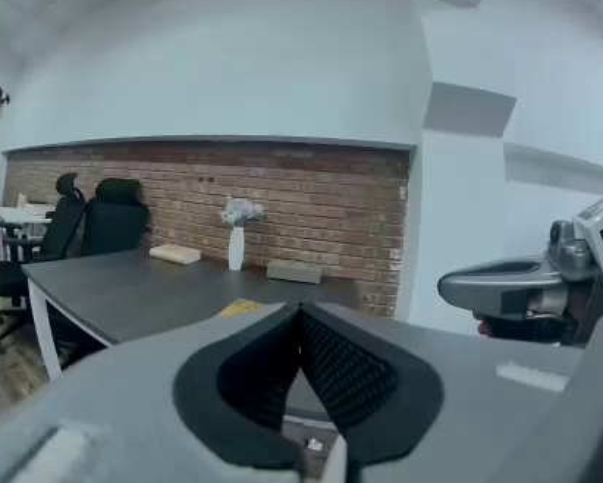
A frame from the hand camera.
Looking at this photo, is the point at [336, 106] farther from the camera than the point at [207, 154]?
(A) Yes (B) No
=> (B)
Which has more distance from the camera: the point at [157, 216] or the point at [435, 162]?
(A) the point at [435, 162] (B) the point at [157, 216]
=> (B)
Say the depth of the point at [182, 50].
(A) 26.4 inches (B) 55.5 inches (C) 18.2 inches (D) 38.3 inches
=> (D)
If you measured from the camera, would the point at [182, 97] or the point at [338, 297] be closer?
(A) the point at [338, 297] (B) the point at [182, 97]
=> (A)
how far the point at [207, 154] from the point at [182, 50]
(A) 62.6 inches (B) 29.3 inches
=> (B)
